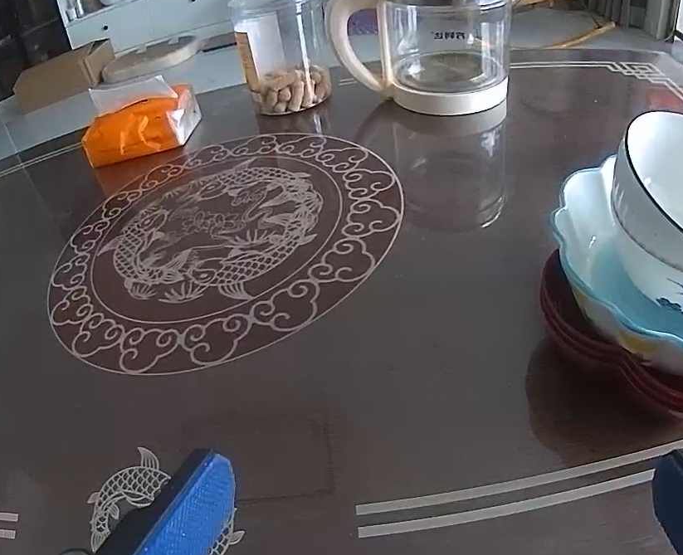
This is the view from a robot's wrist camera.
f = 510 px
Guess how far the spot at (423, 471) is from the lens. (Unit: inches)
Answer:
roughly 10.6 inches
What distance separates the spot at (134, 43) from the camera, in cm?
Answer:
roughly 270.6 centimeters
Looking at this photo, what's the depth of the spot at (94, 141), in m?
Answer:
roughly 0.594 meters
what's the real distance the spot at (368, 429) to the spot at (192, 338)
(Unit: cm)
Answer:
roughly 15.8 centimeters
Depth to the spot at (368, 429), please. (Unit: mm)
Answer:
roughly 295 millimeters
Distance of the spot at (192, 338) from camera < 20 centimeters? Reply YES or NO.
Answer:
NO
